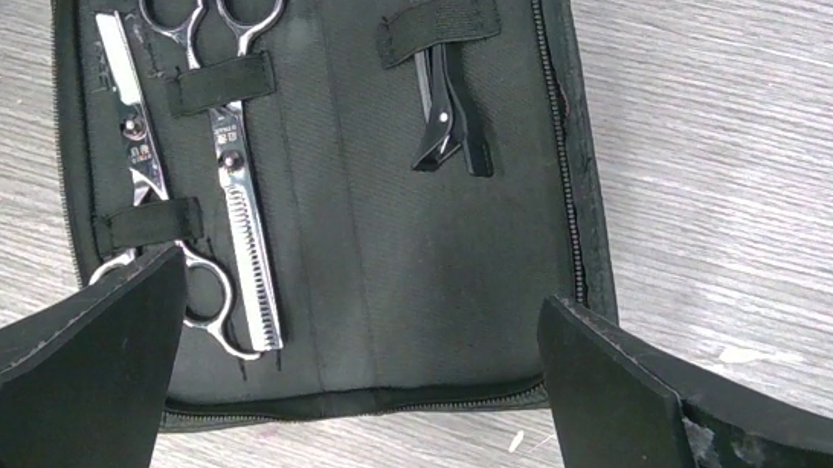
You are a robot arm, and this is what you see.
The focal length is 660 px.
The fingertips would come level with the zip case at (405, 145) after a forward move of 0.090 m.
